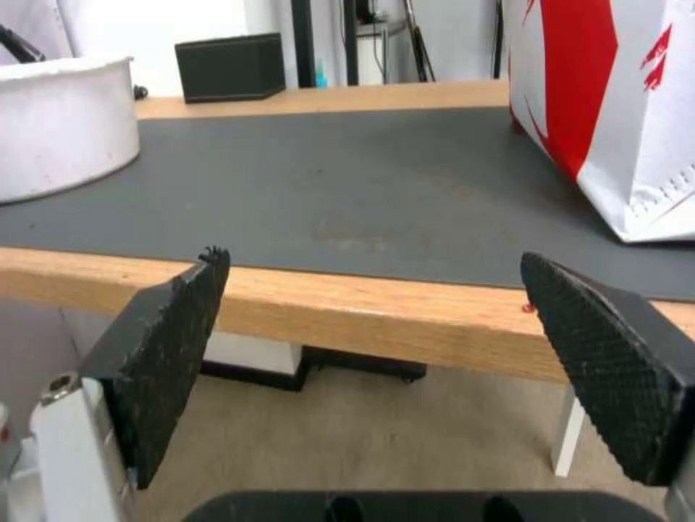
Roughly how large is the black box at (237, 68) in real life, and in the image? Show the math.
True size: about 22.5 cm
Edge pixels: (180, 75), (283, 64)
Size in the image = sqrt((283 - 180)^2 + (75 - 64)^2) = 104 px
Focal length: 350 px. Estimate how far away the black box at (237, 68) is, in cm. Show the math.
Depth = focal length * true size / size in the image = 350 * 22.5 / 104 = 75.7 cm
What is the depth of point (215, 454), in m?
1.111
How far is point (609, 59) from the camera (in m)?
0.206
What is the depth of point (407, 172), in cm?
36.5
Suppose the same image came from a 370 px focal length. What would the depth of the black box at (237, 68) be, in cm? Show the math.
Depth = focal length * true size / size in the image = 370 * 22.5 / 104 = 80.0 cm
